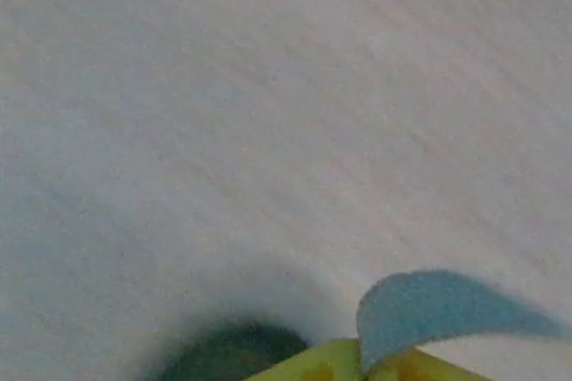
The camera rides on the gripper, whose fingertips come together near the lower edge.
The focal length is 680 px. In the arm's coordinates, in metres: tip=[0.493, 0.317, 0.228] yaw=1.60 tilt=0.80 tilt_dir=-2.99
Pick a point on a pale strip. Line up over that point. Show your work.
Pale strip: pixel (442, 305)
Where the gripper would land: (432, 366)
Offset right in the image ≈ 0.006 m
Offset up in the image ≈ 0.025 m
Image right, in the arm's axes = (cos(yaw), sin(yaw)) = (cos(1.60), sin(1.60)) = (-0.029, 1.000)
Image up, in the arm's axes = (-sin(yaw), cos(yaw)) = (-1.000, -0.029)
Move = offset right × image right + offset up × image up = 0.006 × (-0.029, 1.000) + 0.025 × (-1.000, -0.029) = (-0.025, 0.005) m
New position = tip + move = (0.493, 0.317) + (-0.025, 0.005) = (0.468, 0.322) m
Length of the move = √((-0.025)² + 0.005²) = 0.025 m
Lined up to begin with (within 0.02 m)? 0.025 ≥ 0.02, so no
